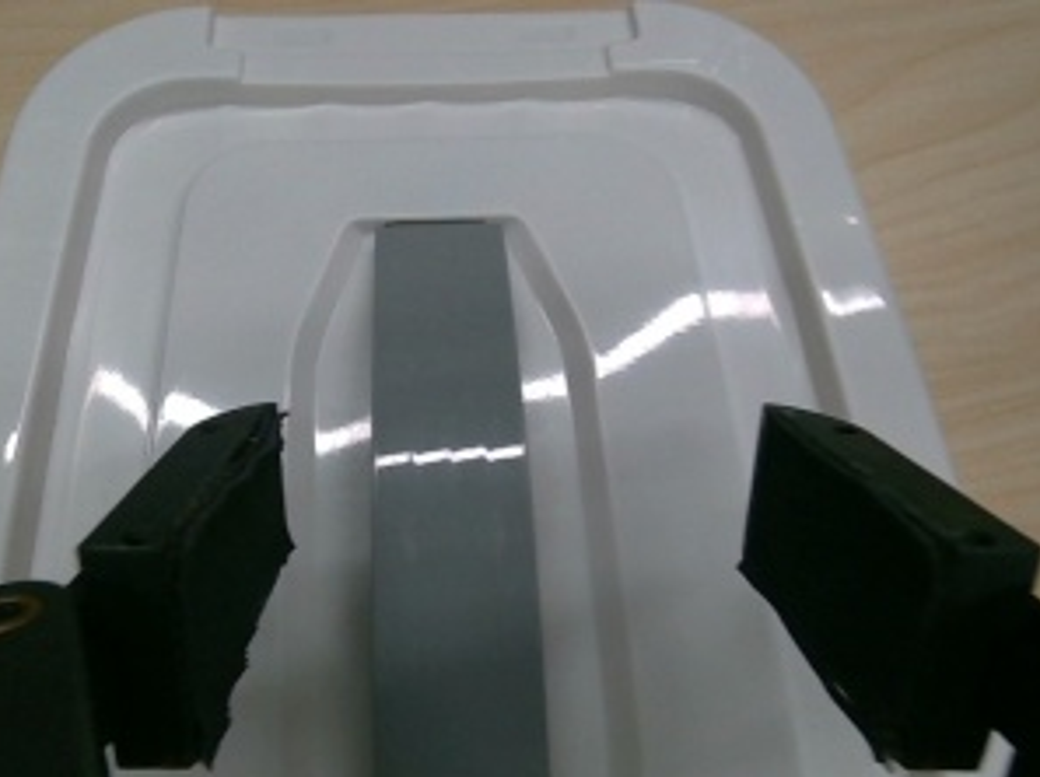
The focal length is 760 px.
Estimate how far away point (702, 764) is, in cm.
12.3
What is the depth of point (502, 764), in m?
0.112
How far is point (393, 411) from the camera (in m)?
0.132
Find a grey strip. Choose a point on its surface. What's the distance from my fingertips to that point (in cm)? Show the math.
Where the fingertips would meet: at (520, 470), depth: about 11.4 cm
Grey strip: at (456, 635), depth: about 11.8 cm
Forward = object depth - fingertip depth = 11.8 - 11.4 = 0.4 cm
Right of the fingertips: about -0.9 cm
Down from the fingertips: about 2.6 cm
Total distance = sqrt(forward^2 + right^2 + down^2) = sqrt(0.4^2 + (-0.9)^2 + 2.6^2) = 2.8 cm
